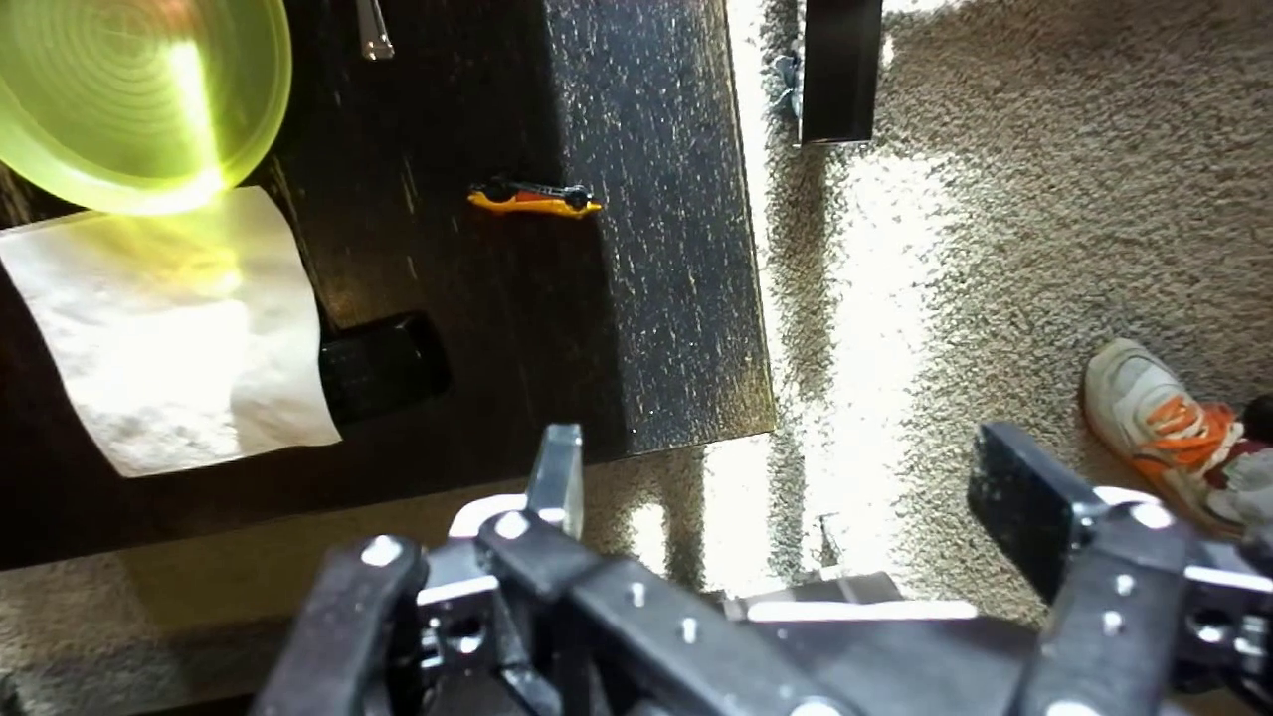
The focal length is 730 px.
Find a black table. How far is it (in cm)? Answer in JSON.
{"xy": [686, 328], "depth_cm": 46.3}
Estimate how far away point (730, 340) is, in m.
0.468
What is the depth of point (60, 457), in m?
0.472
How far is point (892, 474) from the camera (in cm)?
96.2
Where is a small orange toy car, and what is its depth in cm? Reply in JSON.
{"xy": [534, 203], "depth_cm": 40.7}
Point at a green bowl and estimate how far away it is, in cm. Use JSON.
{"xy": [140, 99], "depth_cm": 40.0}
